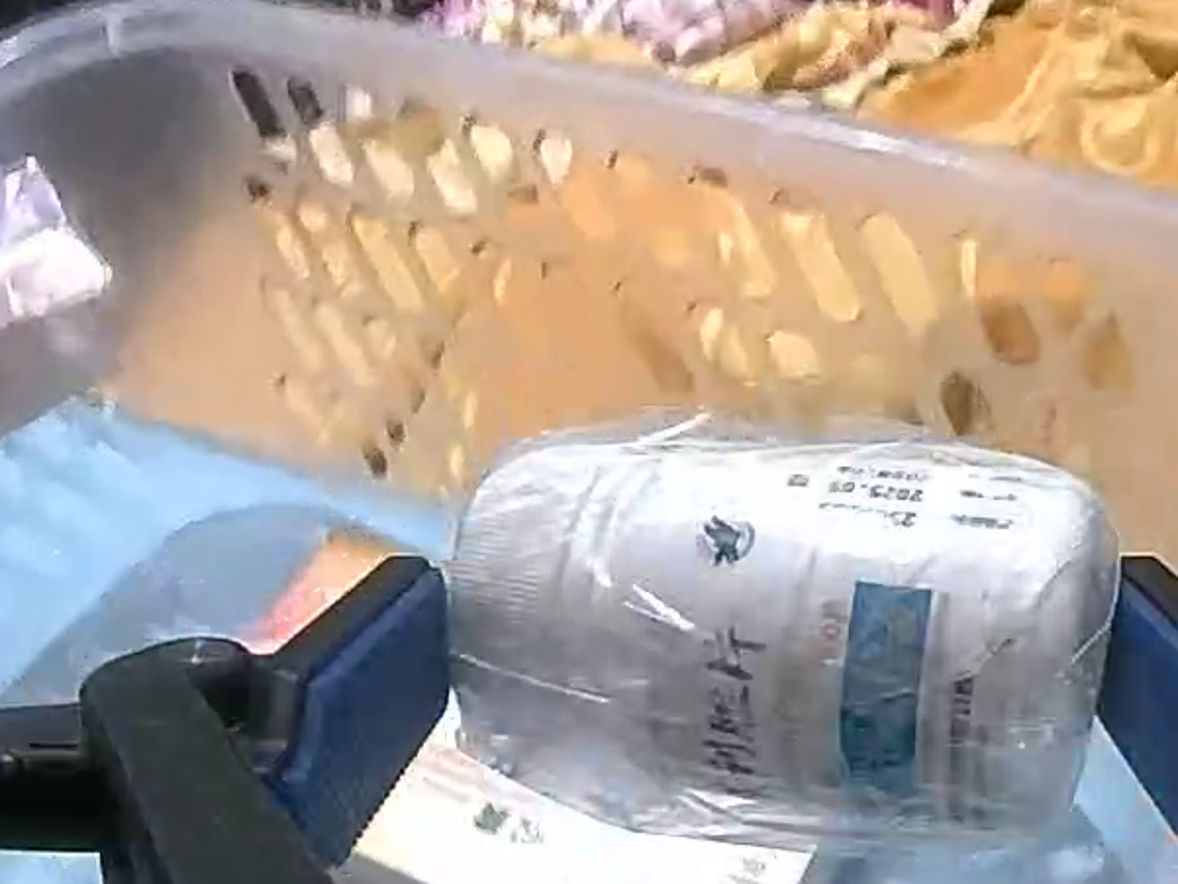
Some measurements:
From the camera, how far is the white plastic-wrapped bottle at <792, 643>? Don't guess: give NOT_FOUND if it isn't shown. 12.8 centimetres
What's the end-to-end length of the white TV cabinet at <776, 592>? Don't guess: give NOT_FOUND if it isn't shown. NOT_FOUND
